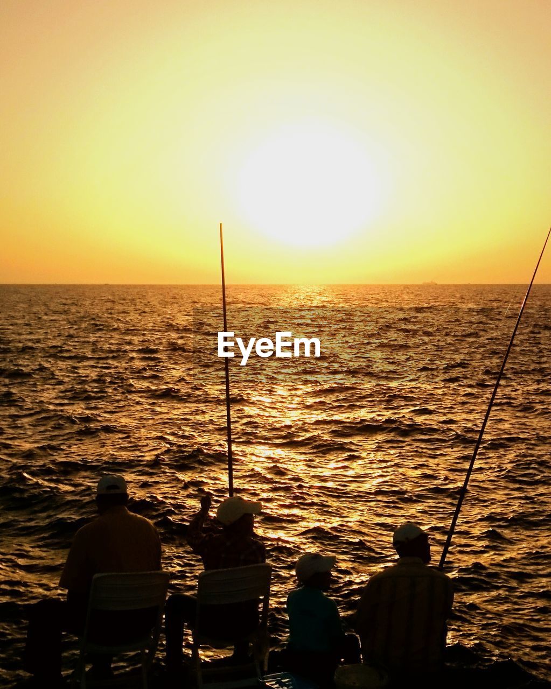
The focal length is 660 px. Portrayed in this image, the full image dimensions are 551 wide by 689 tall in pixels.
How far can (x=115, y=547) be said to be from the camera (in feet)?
15.9

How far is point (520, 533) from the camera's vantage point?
1127 cm

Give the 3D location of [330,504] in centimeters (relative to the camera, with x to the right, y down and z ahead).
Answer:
(105, 308, 1273)

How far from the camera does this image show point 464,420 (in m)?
20.7

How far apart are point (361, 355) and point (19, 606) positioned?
35.4m

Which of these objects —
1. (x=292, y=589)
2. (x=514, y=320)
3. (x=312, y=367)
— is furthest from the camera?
(x=514, y=320)

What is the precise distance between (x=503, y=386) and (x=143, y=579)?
2460 cm

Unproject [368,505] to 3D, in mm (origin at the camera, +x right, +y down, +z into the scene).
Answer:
(1787, 3084, 12727)

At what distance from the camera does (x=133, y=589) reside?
4453mm

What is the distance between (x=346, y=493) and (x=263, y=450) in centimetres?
435

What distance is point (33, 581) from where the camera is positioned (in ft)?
29.0

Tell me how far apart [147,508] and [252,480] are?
117 inches

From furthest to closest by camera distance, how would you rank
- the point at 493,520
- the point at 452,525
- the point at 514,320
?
the point at 514,320 → the point at 493,520 → the point at 452,525

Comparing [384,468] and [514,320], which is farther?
[514,320]

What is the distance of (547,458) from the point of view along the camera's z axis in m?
16.0

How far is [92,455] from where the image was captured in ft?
52.4

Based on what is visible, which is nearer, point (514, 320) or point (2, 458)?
point (2, 458)

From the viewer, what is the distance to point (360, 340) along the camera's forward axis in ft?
178

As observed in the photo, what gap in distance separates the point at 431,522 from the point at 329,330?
56860 mm

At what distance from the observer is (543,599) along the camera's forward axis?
8781 mm

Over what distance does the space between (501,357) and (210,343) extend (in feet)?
71.6

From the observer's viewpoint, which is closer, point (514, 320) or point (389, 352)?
point (389, 352)

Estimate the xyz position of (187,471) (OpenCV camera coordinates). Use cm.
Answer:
(-198, 286, 1489)
